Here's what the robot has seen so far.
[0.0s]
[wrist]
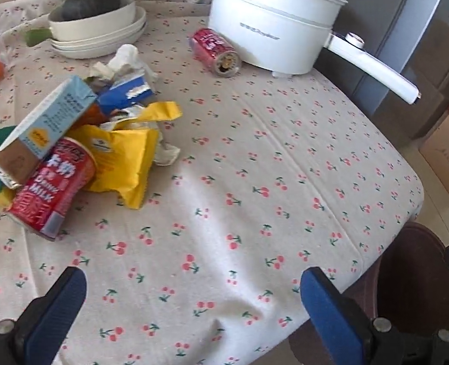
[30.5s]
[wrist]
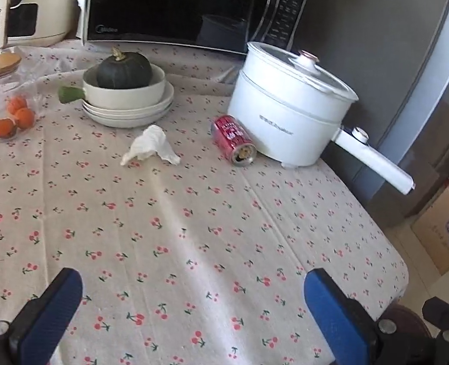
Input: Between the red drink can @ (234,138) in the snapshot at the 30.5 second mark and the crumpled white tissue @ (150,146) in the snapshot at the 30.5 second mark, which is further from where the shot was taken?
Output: It's the red drink can.
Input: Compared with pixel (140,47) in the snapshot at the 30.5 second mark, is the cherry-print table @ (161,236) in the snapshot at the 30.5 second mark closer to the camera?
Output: Yes
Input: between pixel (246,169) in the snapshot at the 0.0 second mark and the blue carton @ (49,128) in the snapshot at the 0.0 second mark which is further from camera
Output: Pixel (246,169) in the snapshot at the 0.0 second mark is further.
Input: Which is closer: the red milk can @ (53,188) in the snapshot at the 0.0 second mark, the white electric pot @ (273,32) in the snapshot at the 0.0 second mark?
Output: The red milk can is the nearer one.
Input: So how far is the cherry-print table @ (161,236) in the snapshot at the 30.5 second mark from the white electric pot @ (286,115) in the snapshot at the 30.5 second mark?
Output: About 277mm apart.
